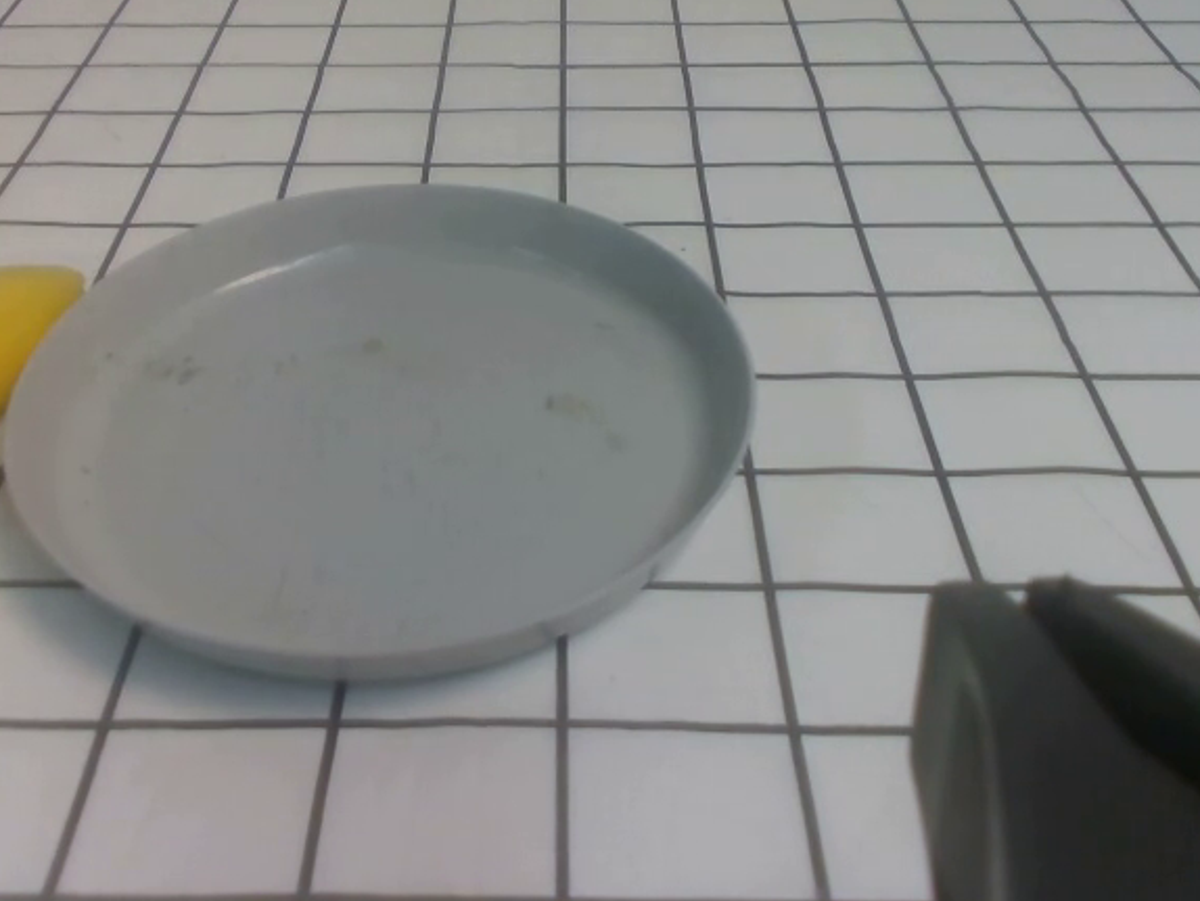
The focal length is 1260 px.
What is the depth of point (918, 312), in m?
0.407
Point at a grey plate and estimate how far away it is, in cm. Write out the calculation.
Position in the image: (381, 450)
Endpoints: (5, 433), (747, 433)
Span in the image = 747 - 5 = 742 px
Actual span ~ 19.1 cm
Distance from the camera = focal length * actual span / span in the image = 1260 * 19.1 / 742 = 32.4 cm
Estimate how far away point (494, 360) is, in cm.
37.7
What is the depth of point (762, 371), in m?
0.383
